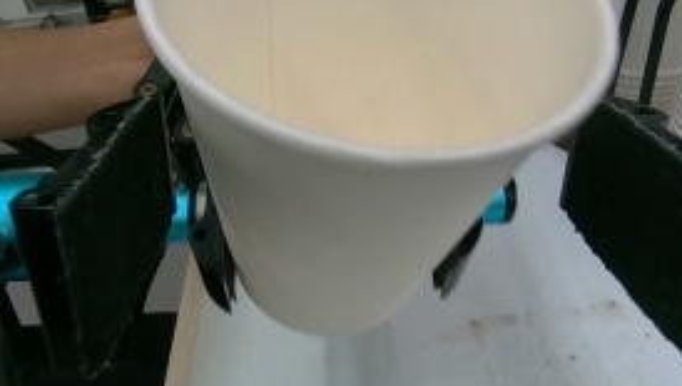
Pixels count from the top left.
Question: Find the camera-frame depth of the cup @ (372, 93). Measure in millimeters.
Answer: 133

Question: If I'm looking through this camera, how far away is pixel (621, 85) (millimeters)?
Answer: 337

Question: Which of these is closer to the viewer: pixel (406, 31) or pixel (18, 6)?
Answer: pixel (406, 31)

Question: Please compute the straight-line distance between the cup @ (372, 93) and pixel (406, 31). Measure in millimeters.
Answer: 18

